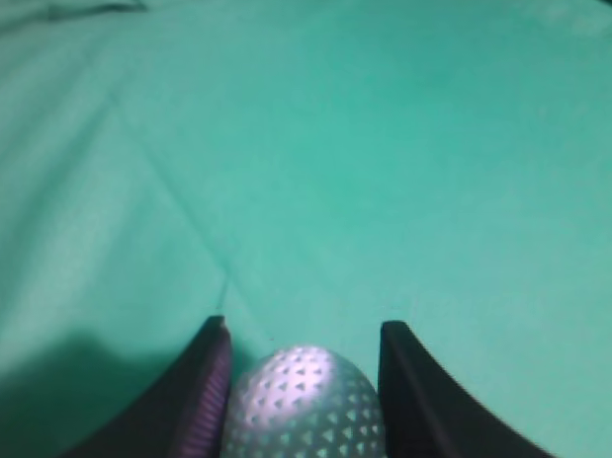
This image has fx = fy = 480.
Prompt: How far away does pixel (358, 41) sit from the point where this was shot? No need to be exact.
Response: 0.39 m

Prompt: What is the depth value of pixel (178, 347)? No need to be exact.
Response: 0.21 m

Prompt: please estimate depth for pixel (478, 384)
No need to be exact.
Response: 0.18 m

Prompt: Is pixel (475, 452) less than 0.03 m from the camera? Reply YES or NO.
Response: NO

